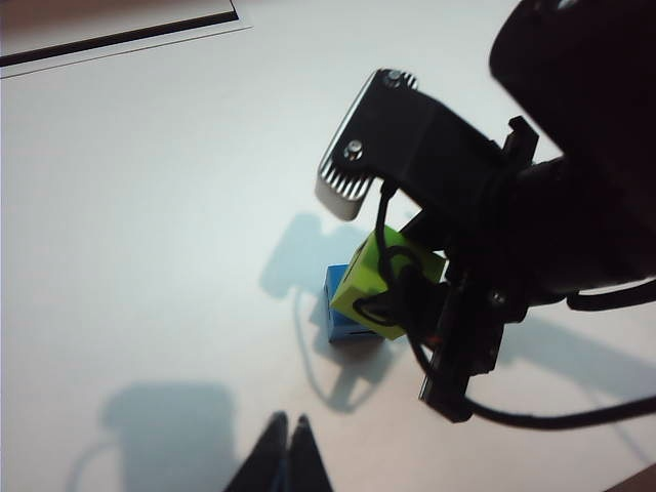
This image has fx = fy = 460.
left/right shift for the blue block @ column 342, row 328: 0.5 in to the right
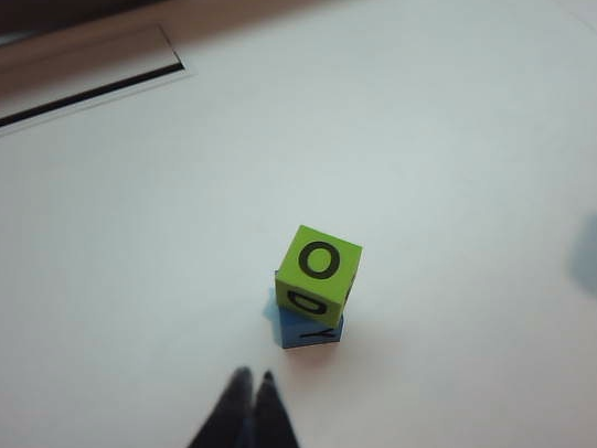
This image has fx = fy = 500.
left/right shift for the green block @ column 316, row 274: 0.6 in to the right
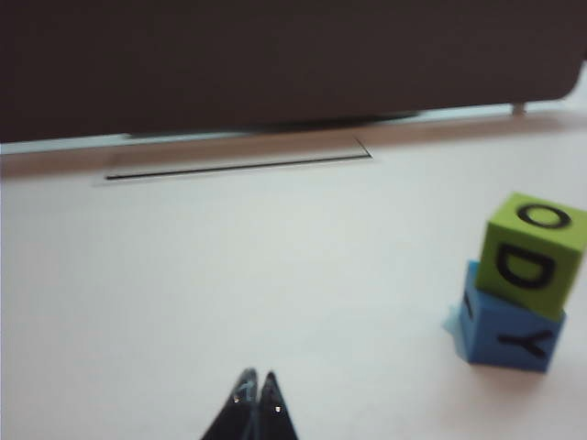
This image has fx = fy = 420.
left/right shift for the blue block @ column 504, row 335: 5.5 in to the right
